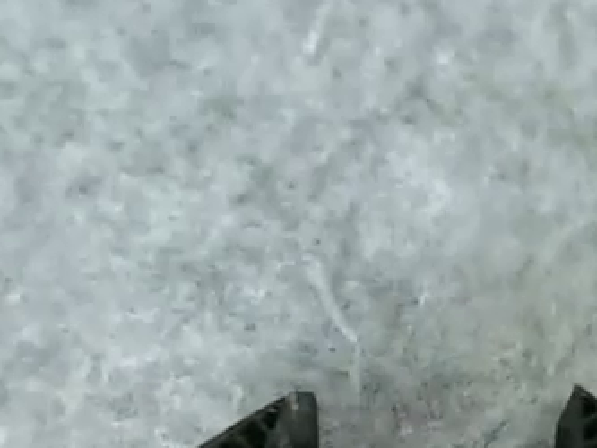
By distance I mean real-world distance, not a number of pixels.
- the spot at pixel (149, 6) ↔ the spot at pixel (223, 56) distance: 0.5 in
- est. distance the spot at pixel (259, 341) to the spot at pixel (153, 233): 0.9 in
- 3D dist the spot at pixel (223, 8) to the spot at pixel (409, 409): 2.6 in
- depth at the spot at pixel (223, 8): 4.6 in
